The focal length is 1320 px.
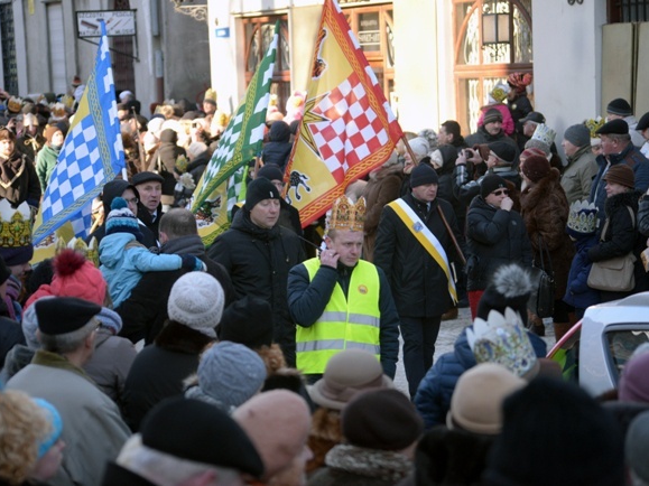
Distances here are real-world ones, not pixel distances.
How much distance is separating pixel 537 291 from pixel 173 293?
4967 mm

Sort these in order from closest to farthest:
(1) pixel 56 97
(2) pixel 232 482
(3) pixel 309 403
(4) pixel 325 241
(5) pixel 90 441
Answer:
(2) pixel 232 482, (5) pixel 90 441, (3) pixel 309 403, (4) pixel 325 241, (1) pixel 56 97

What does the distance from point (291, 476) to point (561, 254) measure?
7.25 meters

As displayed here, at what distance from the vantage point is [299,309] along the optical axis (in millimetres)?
7328

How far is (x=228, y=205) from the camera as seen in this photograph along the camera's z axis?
11.4 m

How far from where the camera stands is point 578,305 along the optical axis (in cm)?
1001

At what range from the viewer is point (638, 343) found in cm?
605

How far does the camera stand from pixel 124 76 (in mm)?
29612

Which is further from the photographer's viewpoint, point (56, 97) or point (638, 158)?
point (56, 97)

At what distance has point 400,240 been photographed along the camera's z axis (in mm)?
9213

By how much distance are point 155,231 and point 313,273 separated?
9.26 feet

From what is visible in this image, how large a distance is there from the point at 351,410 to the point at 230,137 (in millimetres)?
7233

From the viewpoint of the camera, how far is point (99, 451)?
16.5ft

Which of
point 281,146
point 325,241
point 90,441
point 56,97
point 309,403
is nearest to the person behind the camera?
point 90,441

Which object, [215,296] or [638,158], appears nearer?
[215,296]

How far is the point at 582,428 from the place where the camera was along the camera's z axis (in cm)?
294

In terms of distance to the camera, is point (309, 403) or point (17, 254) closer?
point (309, 403)

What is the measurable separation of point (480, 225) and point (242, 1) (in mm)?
12666

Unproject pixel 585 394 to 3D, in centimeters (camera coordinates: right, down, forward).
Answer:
(61, 35, 307)

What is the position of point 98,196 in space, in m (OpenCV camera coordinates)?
(-1.90, -0.39, 11.08)

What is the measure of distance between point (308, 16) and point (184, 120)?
2619 mm

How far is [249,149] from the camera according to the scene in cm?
1112

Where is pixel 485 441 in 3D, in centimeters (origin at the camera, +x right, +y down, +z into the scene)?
(48, 59, 394)
